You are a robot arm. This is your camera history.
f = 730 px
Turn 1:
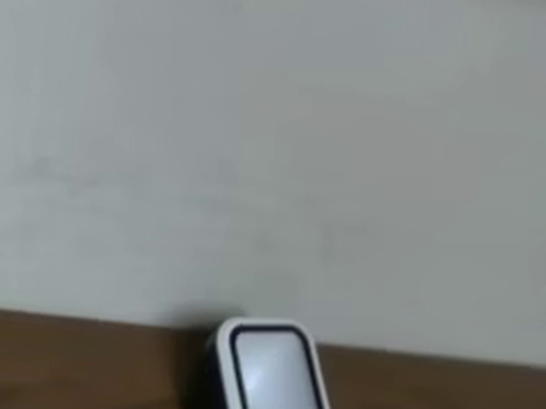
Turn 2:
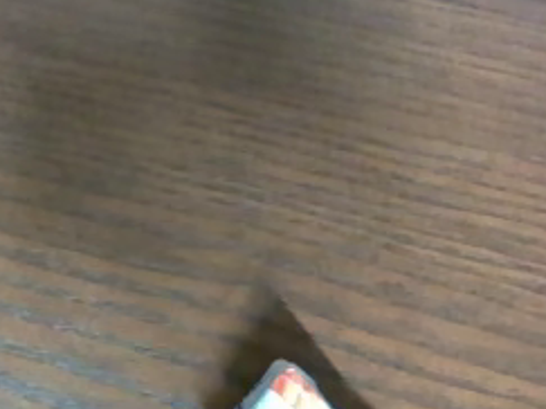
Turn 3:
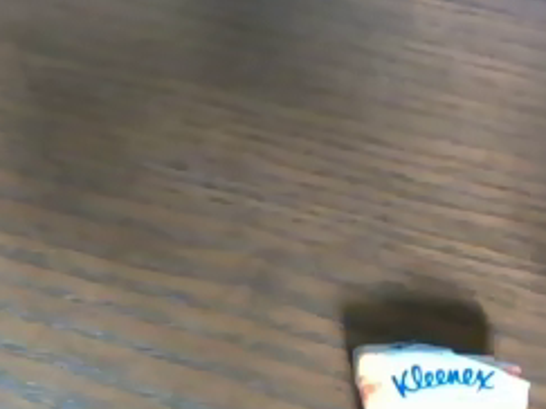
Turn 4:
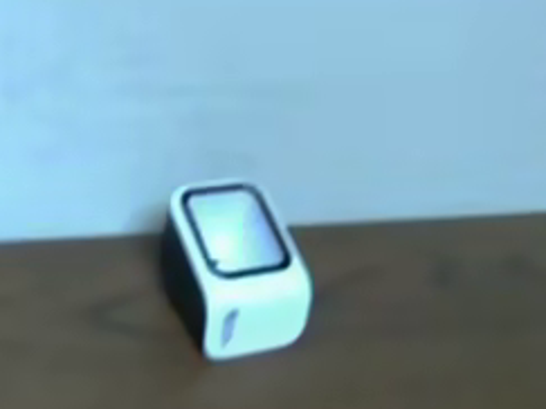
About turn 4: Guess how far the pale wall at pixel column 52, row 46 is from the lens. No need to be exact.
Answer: 54 centimetres
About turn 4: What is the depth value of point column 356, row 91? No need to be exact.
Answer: 68 centimetres
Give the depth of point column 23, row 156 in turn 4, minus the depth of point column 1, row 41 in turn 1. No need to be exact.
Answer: 16 centimetres
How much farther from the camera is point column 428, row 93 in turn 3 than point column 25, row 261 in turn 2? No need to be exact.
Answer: 5 centimetres
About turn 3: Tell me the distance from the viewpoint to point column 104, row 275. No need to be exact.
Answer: 25 centimetres
